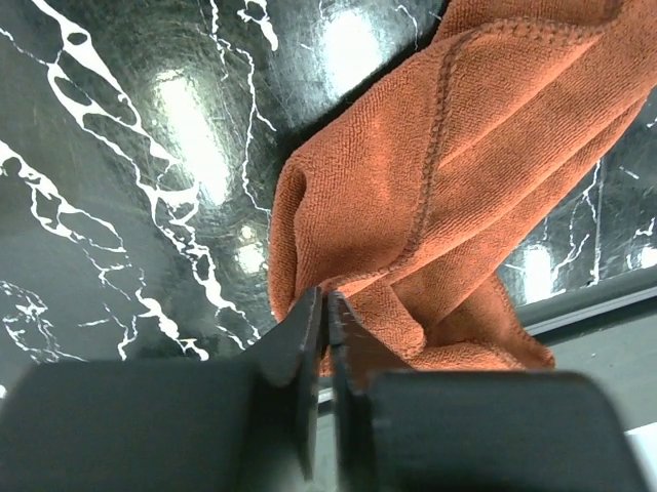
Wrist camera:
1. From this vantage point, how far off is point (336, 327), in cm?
10.9
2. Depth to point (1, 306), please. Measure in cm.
19.7
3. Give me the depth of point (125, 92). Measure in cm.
15.8
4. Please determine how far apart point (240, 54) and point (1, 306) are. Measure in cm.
17.1
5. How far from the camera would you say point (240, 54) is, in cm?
15.7
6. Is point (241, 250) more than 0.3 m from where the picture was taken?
No.
